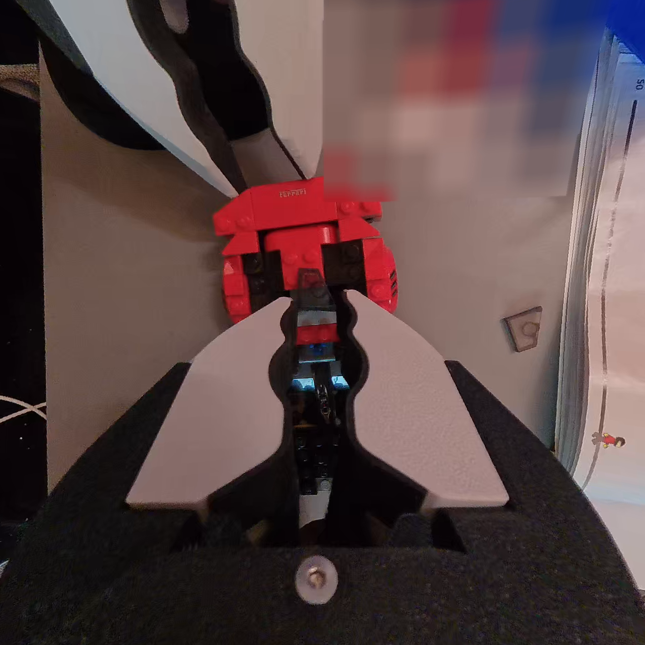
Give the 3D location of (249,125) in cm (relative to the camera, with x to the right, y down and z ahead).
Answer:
(-3.4, -9.0, 16.8)

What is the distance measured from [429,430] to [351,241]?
0.08 meters

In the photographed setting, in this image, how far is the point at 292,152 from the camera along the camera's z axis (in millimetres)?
122

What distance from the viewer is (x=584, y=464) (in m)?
0.14

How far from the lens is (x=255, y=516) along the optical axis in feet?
0.24

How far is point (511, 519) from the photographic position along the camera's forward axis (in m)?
0.06

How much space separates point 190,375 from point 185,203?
0.12m

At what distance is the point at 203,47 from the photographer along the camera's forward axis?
159mm

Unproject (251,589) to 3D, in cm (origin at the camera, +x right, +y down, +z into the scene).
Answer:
(-0.9, 3.6, 4.8)

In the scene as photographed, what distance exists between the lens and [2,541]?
0.965ft

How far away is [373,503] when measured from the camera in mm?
72

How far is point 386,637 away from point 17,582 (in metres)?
0.05

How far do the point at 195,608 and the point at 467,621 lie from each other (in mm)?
35

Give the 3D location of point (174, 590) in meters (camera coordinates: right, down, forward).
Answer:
(-0.020, 0.036, 0.048)

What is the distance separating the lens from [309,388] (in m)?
0.17

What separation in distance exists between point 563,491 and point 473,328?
106mm

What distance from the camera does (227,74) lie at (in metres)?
0.16
